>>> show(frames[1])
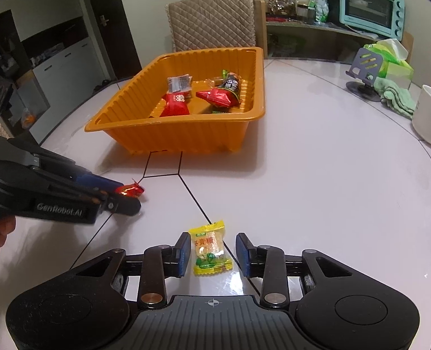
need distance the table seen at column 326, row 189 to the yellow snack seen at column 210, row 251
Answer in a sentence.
The distance of the table seen at column 326, row 189 from the yellow snack seen at column 210, row 251 is about 135 millimetres.

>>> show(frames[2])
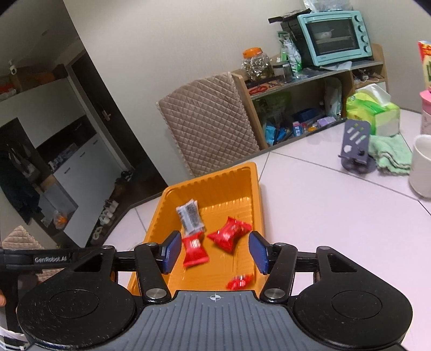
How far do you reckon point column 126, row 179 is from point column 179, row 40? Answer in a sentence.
The distance from point column 126, row 179 to point column 179, row 40 is 2334 millimetres.

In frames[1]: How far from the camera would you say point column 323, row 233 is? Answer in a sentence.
Judging by eye, point column 323, row 233 is 169 millimetres from the camera.

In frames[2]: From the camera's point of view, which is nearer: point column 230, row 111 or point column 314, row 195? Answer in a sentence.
Between point column 230, row 111 and point column 314, row 195, the lens is nearest to point column 314, row 195.

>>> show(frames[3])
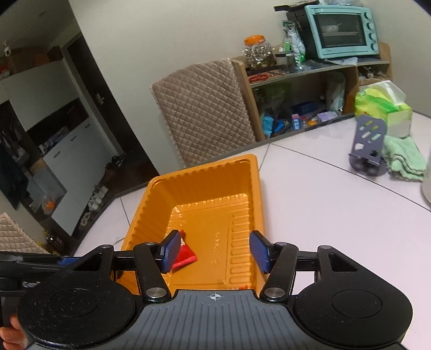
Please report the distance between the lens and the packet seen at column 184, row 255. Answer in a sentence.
Along the camera's viewing axis, the packet seen at column 184, row 255 is 294 millimetres out.

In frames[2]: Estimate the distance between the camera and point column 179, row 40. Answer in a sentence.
The camera's distance to point column 179, row 40 comes out to 957 millimetres.

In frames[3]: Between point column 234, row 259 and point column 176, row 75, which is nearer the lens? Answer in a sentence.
Of point column 176, row 75 and point column 234, row 259, nearest the camera position is point column 234, row 259.

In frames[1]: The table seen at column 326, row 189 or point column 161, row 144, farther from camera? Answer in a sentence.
Of the table seen at column 326, row 189 and point column 161, row 144, the one with the larger depth is point column 161, row 144.

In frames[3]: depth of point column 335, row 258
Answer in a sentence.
Measured from the camera, point column 335, row 258 is 75 millimetres away.

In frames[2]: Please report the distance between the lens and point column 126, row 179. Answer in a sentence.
Point column 126, row 179 lies at roughly 2851 millimetres from the camera.

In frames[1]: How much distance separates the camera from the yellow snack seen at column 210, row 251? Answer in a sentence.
Relative to the camera, the yellow snack seen at column 210, row 251 sits at a depth of 162 millimetres.

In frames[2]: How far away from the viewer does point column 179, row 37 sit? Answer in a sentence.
Looking through the camera, point column 179, row 37 is about 945 millimetres away.

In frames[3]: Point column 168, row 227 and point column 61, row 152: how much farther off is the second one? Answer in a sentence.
The front-to-back separation from point column 168, row 227 back to point column 61, row 152 is 1451 millimetres.

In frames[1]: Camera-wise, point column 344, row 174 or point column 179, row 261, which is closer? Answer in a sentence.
Depth-wise, of point column 344, row 174 and point column 179, row 261, the nearer is point column 179, row 261.

